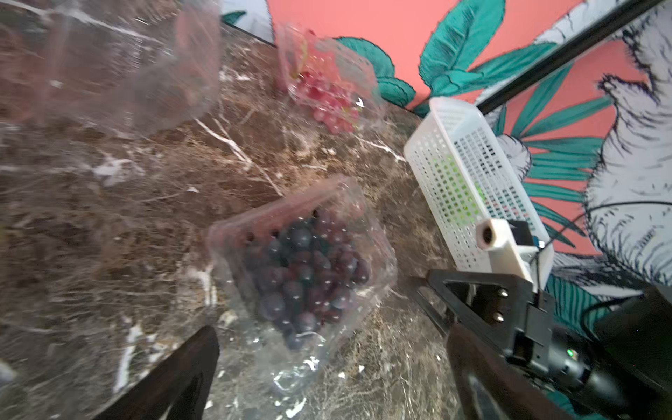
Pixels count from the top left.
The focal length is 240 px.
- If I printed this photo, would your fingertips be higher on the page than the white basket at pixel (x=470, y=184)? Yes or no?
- no
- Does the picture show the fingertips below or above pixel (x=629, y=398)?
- above
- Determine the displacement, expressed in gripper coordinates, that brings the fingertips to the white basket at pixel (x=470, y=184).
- 22.1 cm to the right, 5.5 cm down and 28.2 cm forward
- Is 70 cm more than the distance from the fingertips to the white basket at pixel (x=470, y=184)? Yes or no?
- yes
